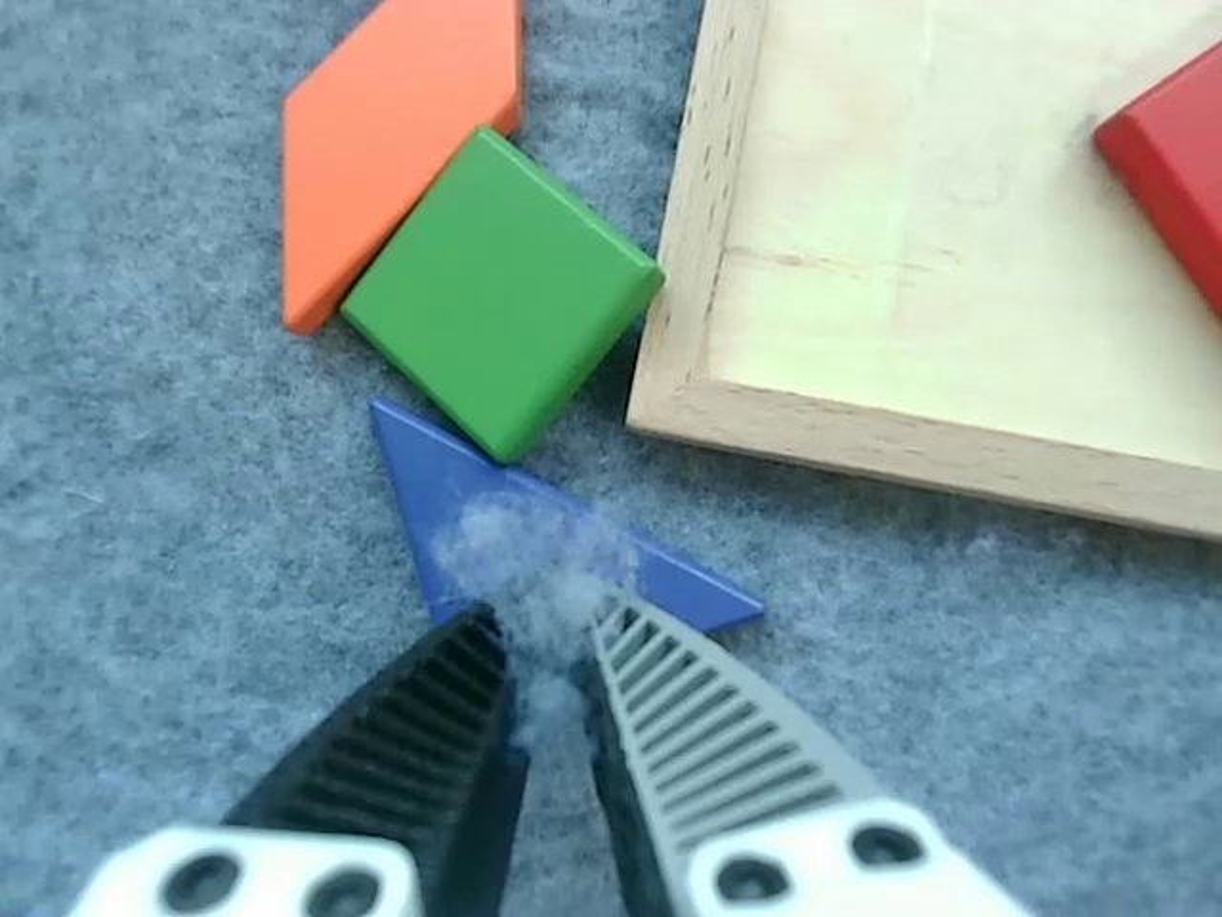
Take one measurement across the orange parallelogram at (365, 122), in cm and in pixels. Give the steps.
True size ≈ 2.6 cm
Endpoints: (313, 70), (429, 187)
Apparent size = √((429 − 313)² + (187 − 70)²) = 165 px
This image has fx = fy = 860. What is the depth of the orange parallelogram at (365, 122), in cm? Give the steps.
Distance from the camera = focal length × true size ÷ apparent size = 860 × 2.6 ÷ 165 = 13.6 cm
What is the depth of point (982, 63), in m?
0.132
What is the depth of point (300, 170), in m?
0.128
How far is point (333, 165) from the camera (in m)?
0.127
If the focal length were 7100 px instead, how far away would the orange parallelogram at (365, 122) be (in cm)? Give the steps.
Distance from the camera = focal length × true size ÷ apparent size = 7100 × 2.6 ÷ 165 = 111.9 cm
